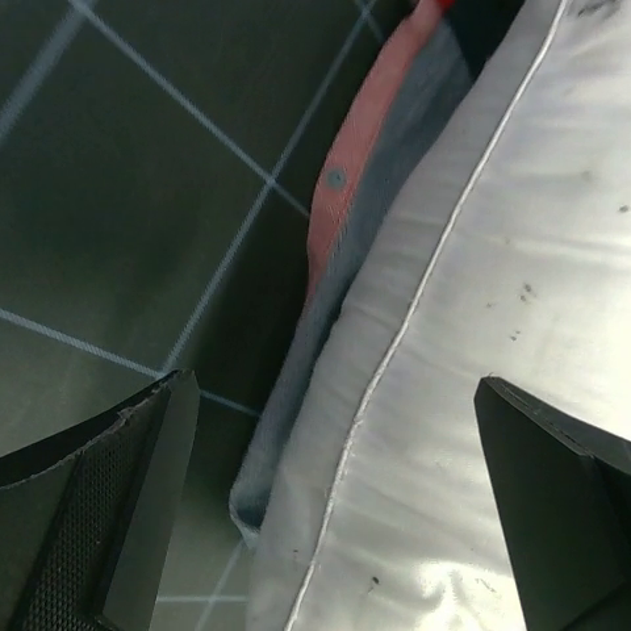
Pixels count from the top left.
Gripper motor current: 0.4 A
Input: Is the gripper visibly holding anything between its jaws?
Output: No, the jaws are wide open and do not appear to be gripping anything.
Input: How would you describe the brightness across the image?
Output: The right side is brightly lit, while much of the left side is dark.
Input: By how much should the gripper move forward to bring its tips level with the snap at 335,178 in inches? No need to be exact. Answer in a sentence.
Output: Depth-wise, along the approach, the snap at 335,178 lies in front of the fingers by 6 inches.
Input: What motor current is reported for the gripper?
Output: The reported gripper motor current is 0.4 A.
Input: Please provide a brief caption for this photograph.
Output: Gripper above fabric and tiled surface
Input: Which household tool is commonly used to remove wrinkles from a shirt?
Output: A clothes iron
